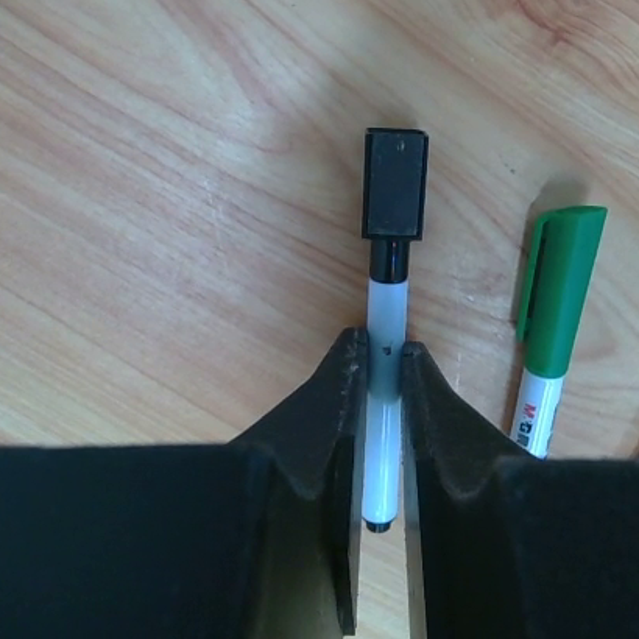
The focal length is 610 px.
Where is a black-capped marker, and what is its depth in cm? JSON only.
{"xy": [379, 320], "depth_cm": 13.7}
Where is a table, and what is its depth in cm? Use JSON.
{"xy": [116, 112], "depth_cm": 13.1}
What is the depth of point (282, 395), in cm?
15.6
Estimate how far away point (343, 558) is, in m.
0.095
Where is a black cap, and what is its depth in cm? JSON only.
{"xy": [395, 184], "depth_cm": 12.4}
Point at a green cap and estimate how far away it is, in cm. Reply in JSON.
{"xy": [561, 289], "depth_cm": 13.9}
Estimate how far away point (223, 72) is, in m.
0.130
